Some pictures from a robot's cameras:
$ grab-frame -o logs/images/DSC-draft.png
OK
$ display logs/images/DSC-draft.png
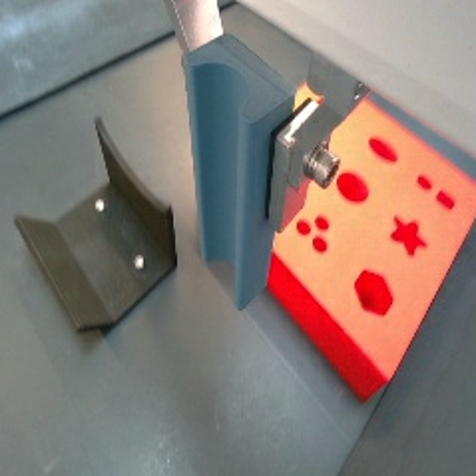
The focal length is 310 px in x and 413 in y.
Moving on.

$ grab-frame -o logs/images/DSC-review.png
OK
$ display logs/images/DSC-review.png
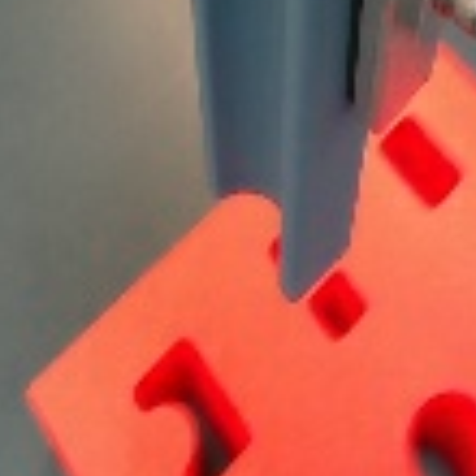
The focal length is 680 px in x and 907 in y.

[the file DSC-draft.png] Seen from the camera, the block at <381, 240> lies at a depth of 0.307 meters.
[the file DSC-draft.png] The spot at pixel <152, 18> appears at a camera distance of 0.506 meters.
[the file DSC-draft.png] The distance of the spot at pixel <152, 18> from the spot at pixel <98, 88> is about 0.137 meters.
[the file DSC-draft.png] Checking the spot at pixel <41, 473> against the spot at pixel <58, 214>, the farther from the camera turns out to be the spot at pixel <58, 214>.
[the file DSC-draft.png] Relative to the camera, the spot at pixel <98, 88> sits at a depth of 0.450 meters.
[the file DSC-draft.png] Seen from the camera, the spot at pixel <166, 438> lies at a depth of 0.258 meters.
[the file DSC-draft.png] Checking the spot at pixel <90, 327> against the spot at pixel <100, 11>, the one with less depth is the spot at pixel <90, 327>.
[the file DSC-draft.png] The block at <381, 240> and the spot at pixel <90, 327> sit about 0.278 meters from each other.
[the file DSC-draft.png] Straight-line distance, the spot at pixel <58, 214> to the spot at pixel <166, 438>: 0.223 meters.
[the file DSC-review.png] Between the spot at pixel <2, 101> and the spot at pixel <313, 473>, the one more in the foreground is the spot at pixel <313, 473>.
